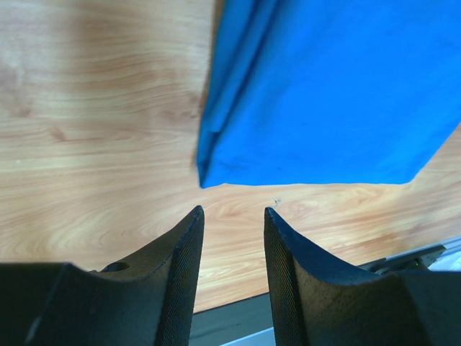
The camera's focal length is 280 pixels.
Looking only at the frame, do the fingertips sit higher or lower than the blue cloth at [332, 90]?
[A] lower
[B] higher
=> A
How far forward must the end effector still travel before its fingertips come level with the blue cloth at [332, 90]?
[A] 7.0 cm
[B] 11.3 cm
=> A
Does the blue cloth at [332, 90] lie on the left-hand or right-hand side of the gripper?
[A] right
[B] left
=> A
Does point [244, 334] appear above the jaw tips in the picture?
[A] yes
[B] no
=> B
